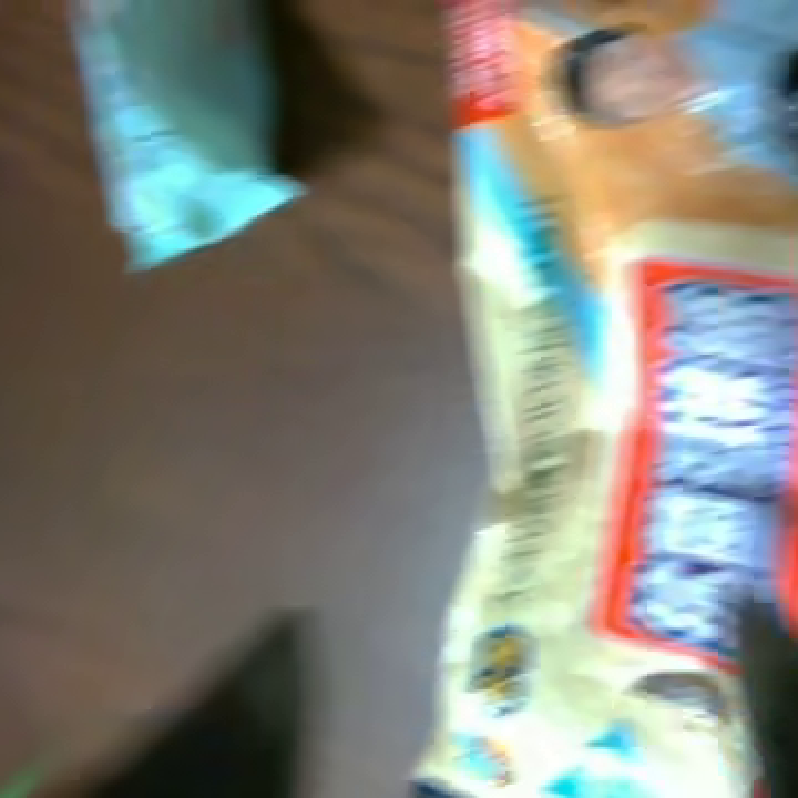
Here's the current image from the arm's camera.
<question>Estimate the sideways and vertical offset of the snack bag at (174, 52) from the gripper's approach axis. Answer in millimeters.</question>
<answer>Left by 82 millimeters and up by 75 millimeters</answer>
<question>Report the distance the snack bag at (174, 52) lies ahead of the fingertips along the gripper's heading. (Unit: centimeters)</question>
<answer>About 12 centimeters</answer>
